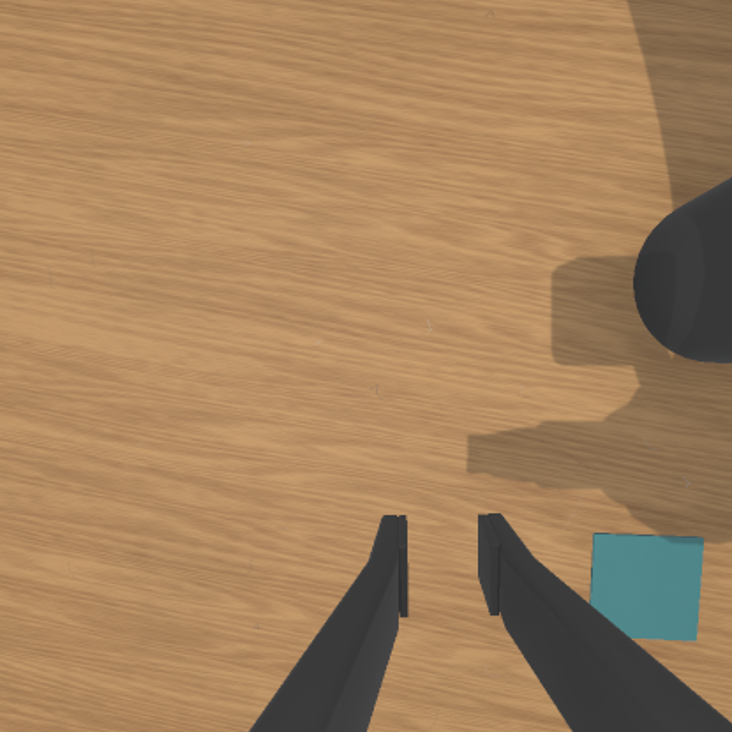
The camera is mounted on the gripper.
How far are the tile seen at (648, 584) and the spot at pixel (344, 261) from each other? The Euclidean distance from the tile seen at (648, 584) to the spot at pixel (344, 261) measures 8.1 in.
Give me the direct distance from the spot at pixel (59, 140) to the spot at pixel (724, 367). The segment joining the spot at pixel (59, 140) and the spot at pixel (724, 367) has a length of 12.6 in.
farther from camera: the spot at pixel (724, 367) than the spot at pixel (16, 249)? no
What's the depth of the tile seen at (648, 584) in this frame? The camera is separated from the tile seen at (648, 584) by 8.6 in.
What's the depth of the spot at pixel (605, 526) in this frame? The distance between the camera and the spot at pixel (605, 526) comes out to 8.8 in.
